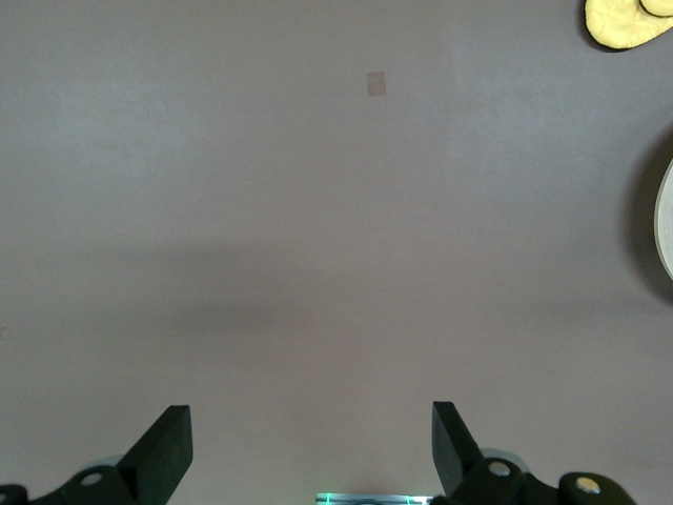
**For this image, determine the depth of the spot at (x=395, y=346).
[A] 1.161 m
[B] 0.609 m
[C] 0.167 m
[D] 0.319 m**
B

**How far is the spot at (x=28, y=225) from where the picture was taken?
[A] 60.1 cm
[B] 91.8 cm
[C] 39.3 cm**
A

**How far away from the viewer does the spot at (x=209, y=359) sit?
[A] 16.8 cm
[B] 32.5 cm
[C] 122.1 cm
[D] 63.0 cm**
D

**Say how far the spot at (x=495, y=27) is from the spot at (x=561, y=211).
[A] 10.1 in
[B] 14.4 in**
A

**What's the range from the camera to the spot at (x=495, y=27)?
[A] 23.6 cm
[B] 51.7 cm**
B

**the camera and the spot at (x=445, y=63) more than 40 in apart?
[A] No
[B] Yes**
A

